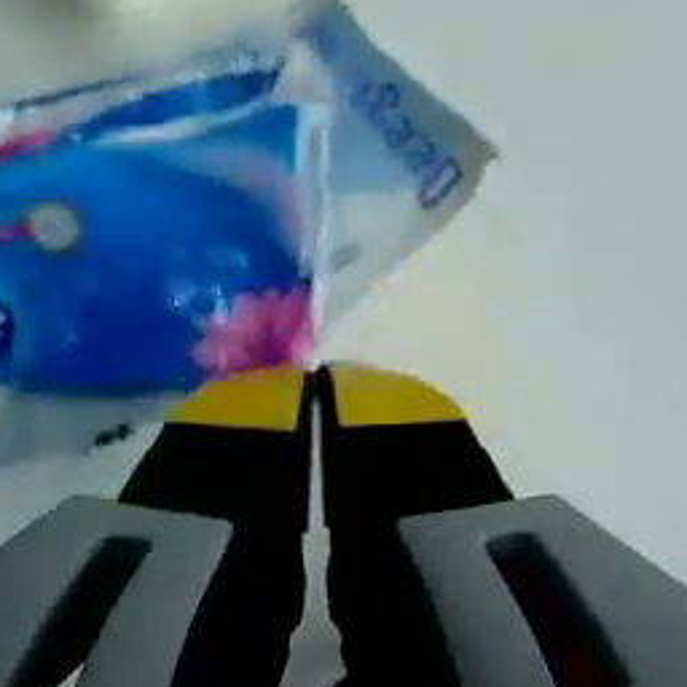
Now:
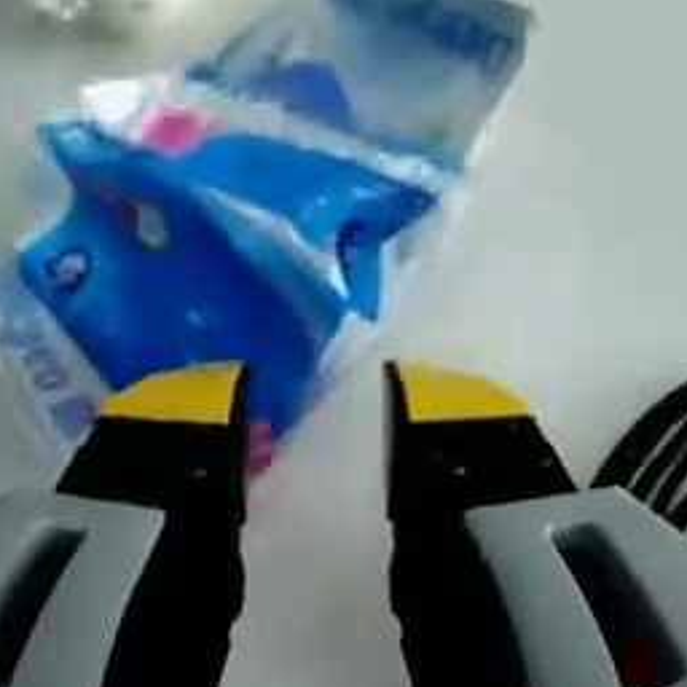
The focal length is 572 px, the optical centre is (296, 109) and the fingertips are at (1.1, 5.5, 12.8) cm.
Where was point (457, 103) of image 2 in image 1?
[384, 225]
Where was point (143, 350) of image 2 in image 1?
[25, 357]
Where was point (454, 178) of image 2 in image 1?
[360, 298]
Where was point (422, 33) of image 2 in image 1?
[374, 128]
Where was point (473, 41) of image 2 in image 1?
[424, 159]
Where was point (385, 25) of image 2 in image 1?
[340, 99]
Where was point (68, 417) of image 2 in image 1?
out of view
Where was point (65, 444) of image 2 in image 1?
out of view
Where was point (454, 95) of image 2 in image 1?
[384, 215]
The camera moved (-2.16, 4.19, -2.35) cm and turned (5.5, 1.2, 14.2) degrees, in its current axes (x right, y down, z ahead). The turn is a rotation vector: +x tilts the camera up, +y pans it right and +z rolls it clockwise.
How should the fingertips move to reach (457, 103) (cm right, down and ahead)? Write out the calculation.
Same point in image 1: (384, 225)
Lens distortion: small
Corrected for the turn = (384, 225) rotated by (-5.5, -1.2, -14.2) degrees = (407, 258)
Disparity in y = 258 - 103 = 155 px
Pixels from centre = 258 - 109 = 149 px
Depth = (focal length * move down - pixels from centre * move ahead) / disparity = (572 * 4.19 - 149 * (-2.35)) / 155 = (2396.68 - (-350.15)) / 155 = 2746.83 / 155 = 17.7 cm
Right of the camera = (x - centre x) * depth / focal length = (457 - 296) * 17.7 / 572 = 5.0 cm
Down from the camera = (y - centre y) * depth / focal length = (103 - 109) * 17.7 / 572 = -0.2 cm
From the fingertips = (right, down, depth) - fingertips = (5.0, -0.2, 17.7) - (1.1, 5.5, 12.8) = (3.9, -5.7, 4.9) cm
Between the fingers? no
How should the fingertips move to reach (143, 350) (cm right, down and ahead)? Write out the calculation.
Same point in image 1: (25, 357)
Lens distortion: too large to triangulate
Estimated depth ≈ 15.6 cm
Right of the camera ≈ -4.6 cm
Down from the camera ≈ 7.2 cm
From the fingertips = (right, down, depth) - fingertips = (-4.6, 7.2, 15.6) - (1.1, 5.5, 12.8) = (-5.7, 1.7, 2.8) cm
Between the fingers? no
